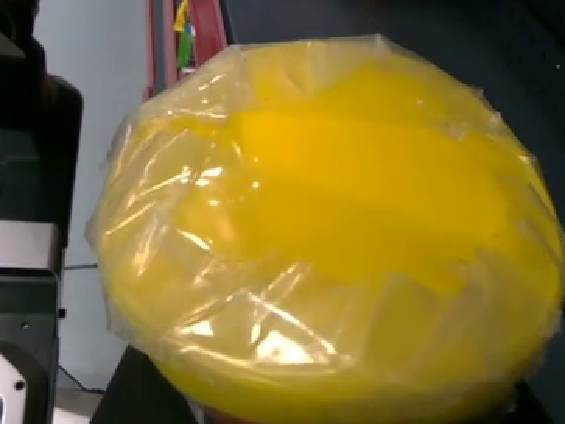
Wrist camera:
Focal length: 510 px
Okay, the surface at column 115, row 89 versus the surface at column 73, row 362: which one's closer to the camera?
surface at column 73, row 362
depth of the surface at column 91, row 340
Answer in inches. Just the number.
44.5
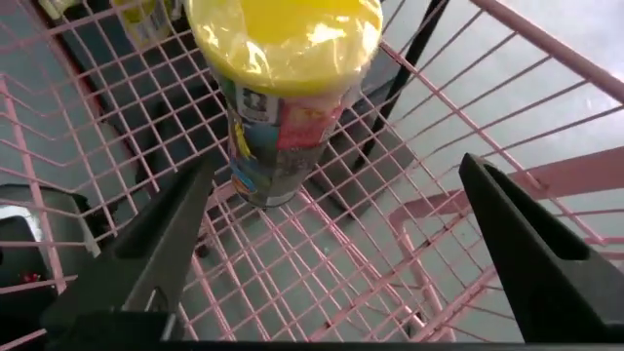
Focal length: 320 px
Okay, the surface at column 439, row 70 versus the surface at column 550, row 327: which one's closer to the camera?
surface at column 550, row 327
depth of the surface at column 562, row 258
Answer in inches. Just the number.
3.1
